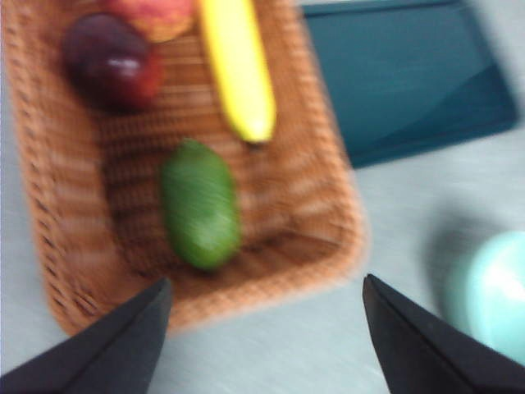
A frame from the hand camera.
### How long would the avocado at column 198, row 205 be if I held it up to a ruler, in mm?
88 millimetres.

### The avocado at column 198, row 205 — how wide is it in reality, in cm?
4.8 centimetres.

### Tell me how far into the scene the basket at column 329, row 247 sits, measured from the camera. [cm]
25.7 centimetres.

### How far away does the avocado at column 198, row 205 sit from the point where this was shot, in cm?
23.1 centimetres.

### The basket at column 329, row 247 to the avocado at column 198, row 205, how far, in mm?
94 millimetres.

